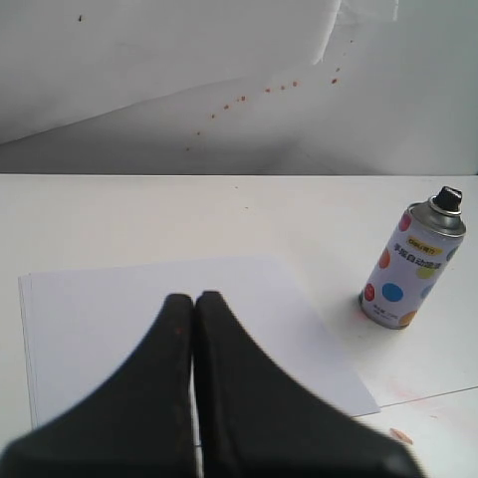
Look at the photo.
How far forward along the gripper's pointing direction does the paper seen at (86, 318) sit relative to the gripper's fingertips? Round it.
Approx. 31 cm.
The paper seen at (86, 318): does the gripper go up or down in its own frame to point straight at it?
Down.
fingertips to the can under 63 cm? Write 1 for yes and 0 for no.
1
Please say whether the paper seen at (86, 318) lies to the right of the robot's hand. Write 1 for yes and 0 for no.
0
